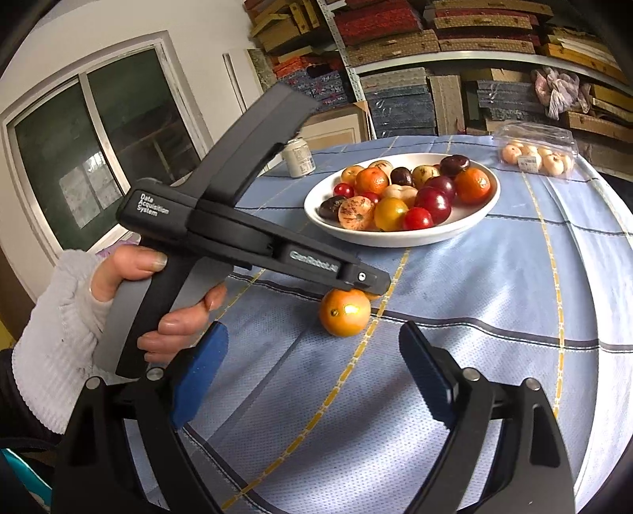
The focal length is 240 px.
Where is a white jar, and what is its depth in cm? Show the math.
Position in the image: (299, 156)
Edges: (285, 163), (310, 152)
Size in pixels = sqrt((310 - 285)**2 + (163 - 152)**2) = 27 px
Actual size ~ 6.3 cm
Depth = focal length * actual size / size in pixels = 240 * 6.3 / 27 = 56.0 cm
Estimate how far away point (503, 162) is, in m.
0.32
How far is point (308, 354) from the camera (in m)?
0.18
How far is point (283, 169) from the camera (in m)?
0.66
